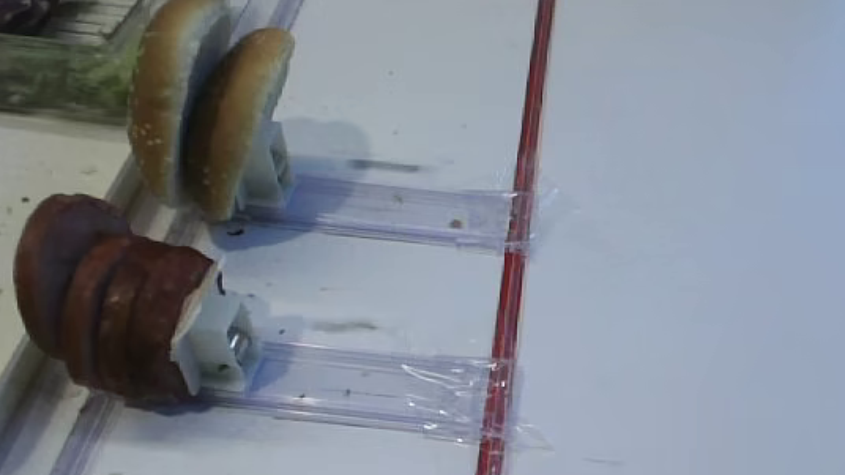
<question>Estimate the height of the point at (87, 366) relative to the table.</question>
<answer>Around 4.1 cm.</answer>
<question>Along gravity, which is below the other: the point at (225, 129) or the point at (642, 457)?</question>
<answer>The point at (642, 457).</answer>
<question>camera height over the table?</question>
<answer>Around 28.6 cm.</answer>
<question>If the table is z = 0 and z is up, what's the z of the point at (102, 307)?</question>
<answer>Around 5.6 cm.</answer>
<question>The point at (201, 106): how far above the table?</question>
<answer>Around 7.6 cm.</answer>
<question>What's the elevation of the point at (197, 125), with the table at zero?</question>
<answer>Around 7.1 cm.</answer>
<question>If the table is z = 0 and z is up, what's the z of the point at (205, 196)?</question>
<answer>Around 4.1 cm.</answer>
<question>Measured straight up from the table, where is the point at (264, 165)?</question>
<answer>Around 3.5 cm.</answer>
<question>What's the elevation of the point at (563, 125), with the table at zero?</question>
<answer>Around 0.0 cm.</answer>
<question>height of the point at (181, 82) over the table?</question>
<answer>Around 9.6 cm.</answer>
